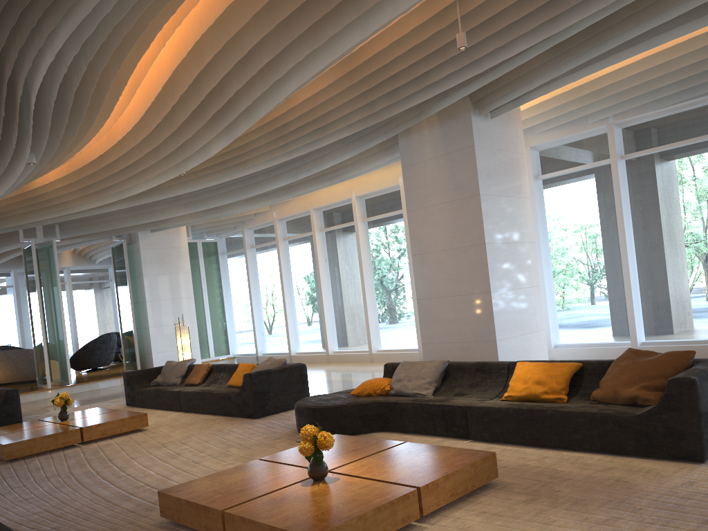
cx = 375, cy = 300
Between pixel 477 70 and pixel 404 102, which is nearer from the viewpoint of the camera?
pixel 477 70

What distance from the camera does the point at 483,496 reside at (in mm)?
3875

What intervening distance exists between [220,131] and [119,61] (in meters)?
2.09

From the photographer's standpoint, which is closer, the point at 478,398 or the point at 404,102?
the point at 478,398

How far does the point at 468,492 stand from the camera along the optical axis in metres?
3.84

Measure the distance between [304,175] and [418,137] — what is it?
104 inches

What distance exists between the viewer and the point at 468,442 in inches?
208

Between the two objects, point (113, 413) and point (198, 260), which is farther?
point (198, 260)

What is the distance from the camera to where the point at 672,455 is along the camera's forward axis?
4134 millimetres

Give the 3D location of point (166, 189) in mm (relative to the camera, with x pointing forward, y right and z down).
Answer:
(10685, -3641, -1936)

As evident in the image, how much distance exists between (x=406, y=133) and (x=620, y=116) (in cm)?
315

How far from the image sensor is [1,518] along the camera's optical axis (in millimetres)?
4578

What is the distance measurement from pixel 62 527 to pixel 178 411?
4.80 metres

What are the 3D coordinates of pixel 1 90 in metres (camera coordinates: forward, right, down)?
(6.21, -3.78, -2.13)

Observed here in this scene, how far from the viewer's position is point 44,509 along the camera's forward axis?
469cm

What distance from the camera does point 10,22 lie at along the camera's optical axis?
477 centimetres

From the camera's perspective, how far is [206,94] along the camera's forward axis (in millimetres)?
6669

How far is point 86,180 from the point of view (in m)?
10.2

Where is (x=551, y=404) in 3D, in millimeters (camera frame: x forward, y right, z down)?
(5000, 1437, 842)

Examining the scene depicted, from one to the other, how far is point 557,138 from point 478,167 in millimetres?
2492

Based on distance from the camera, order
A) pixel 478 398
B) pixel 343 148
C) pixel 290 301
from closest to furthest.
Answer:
pixel 478 398
pixel 343 148
pixel 290 301

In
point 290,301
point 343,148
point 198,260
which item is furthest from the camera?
point 198,260

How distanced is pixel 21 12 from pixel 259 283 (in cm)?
1112
